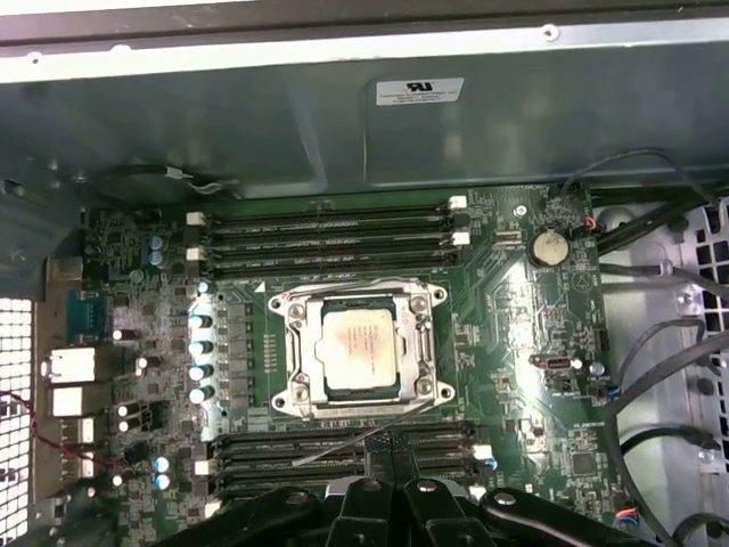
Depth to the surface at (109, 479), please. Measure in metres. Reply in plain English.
The z-distance from the camera to the surface at (109, 479) is 0.25 metres.
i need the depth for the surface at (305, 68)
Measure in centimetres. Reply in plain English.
From the lens, the surface at (305, 68) is about 13 centimetres away.
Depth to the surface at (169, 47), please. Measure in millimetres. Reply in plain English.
The distance from the camera to the surface at (169, 47) is 120 millimetres.
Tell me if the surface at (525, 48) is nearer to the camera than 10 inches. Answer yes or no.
Yes
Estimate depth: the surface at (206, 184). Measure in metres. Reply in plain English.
Looking through the camera, the surface at (206, 184) is about 0.25 metres away.
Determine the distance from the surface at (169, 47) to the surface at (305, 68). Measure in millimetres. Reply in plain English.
The distance of the surface at (169, 47) from the surface at (305, 68) is about 37 millimetres.
